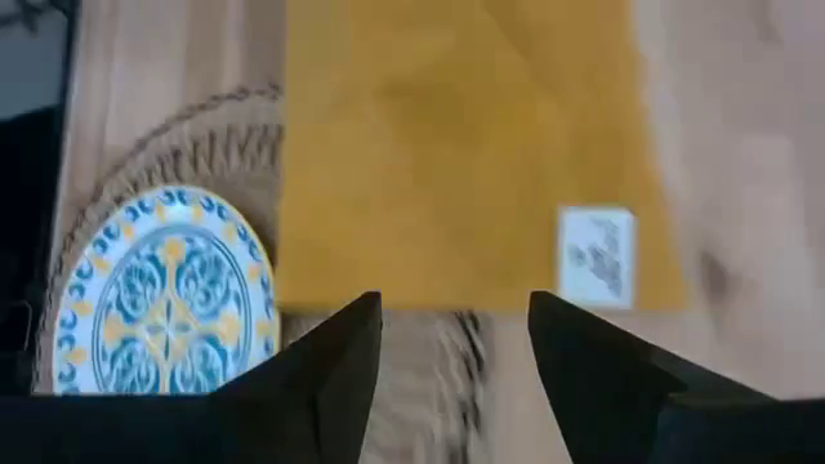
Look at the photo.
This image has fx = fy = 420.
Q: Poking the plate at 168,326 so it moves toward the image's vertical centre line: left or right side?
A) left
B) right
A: A
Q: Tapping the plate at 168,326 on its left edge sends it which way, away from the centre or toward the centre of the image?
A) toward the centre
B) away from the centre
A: A
